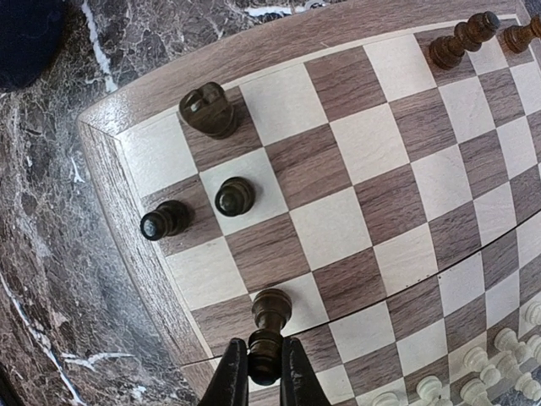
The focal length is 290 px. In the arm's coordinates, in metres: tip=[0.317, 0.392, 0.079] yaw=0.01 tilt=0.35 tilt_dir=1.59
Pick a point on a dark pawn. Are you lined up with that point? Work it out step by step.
Dark pawn: pixel (167, 220)
Where the gripper would land: (264, 330)
Offset right in the picture ≈ -0.037 m
Offset up in the picture ≈ 0.044 m
Picture right, in the arm's axes = (cos(yaw), sin(yaw)) = (cos(0.01), sin(0.01)) = (1.000, 0.010)
Picture up, in the arm's axes = (-sin(yaw), cos(yaw)) = (-0.010, 1.000)
Move = offset right × picture right + offset up × picture up = -0.037 × (1.000, 0.010) + 0.044 × (-0.010, 1.000) = (-0.037, 0.044) m
Target = tip + move = (0.317, 0.392) + (-0.037, 0.044) = (0.280, 0.436) m
Length of the move = √((-0.037)² + 0.044²) = 0.057 m
Lined up (within 0.02 m)? 0.057 ≥ 0.02, so no
